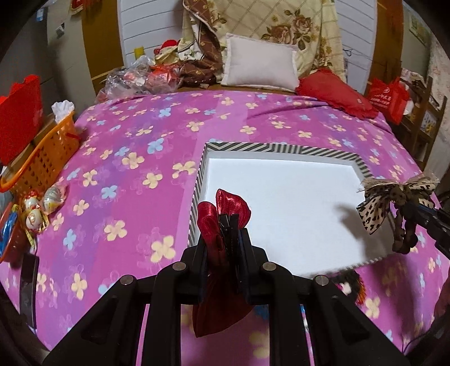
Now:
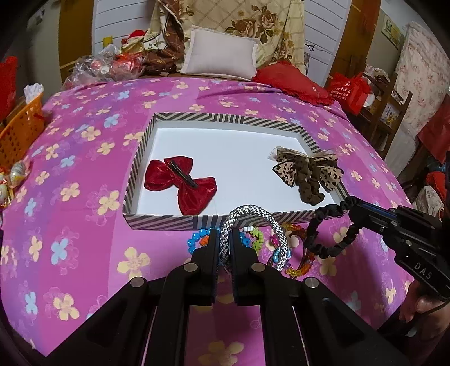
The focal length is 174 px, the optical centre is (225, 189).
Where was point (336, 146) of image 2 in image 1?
[387, 170]
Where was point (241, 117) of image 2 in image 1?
[300, 147]
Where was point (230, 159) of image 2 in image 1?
[291, 198]
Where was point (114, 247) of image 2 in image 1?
hidden
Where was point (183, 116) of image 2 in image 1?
[238, 146]
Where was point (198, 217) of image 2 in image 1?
hidden
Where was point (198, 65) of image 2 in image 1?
[239, 75]
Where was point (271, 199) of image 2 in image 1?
[331, 245]
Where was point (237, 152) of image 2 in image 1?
[298, 189]
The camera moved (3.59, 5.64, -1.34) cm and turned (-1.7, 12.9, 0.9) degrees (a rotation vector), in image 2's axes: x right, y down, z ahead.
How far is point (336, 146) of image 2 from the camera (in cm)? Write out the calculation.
Same point in image 1: (387, 170)
Lens distortion: too large to triangulate
Depth by eye: about 42.1 cm
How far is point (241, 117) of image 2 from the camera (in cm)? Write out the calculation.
Same point in image 1: (300, 147)
Lens distortion: too large to triangulate
Depth by eye: about 32.9 cm
